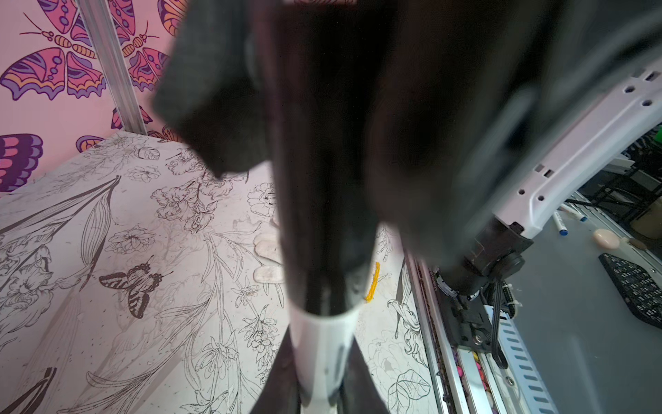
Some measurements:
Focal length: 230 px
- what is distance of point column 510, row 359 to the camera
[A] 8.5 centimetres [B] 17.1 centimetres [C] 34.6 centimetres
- [C]
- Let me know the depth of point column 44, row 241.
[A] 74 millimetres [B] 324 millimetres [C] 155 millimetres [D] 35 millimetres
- [B]
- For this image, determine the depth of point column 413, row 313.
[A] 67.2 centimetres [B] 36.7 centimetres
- [B]
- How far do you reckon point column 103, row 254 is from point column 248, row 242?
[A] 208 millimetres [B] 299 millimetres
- [A]
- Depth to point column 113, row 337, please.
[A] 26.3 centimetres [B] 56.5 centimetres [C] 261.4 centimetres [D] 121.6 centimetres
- [A]
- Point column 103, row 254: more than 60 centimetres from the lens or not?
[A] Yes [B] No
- [B]
